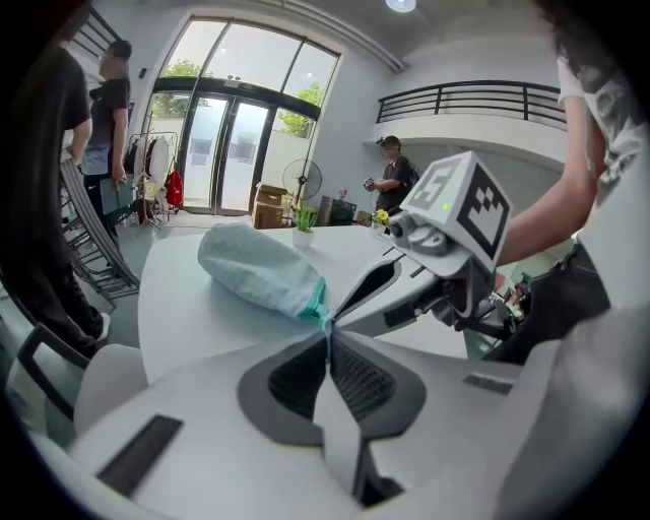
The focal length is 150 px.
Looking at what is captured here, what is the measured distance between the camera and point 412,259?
124 mm

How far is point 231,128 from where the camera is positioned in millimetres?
2099

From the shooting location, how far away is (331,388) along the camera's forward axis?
4.78 inches

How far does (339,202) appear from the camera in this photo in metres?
2.910

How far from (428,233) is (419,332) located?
8.24 inches

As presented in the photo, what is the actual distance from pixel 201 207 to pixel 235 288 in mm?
3490

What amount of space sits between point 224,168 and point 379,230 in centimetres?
318.9

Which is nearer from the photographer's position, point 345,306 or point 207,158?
point 345,306

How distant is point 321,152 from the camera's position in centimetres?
280.1

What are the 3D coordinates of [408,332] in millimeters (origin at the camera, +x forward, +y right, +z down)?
(221, 139, 124)

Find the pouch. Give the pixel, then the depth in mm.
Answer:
[258, 269], 190 mm

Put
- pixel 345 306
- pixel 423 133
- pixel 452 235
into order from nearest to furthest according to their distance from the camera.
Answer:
1. pixel 452 235
2. pixel 345 306
3. pixel 423 133

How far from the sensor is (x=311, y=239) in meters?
0.424

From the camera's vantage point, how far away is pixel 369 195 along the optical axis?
12.357 feet

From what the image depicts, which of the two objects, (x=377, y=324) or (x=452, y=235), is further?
(x=377, y=324)

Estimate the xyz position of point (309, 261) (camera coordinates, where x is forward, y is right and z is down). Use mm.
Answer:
(356, -37, 8)

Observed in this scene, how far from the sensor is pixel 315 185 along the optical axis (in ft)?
10.057

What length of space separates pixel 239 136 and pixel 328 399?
12.022 ft
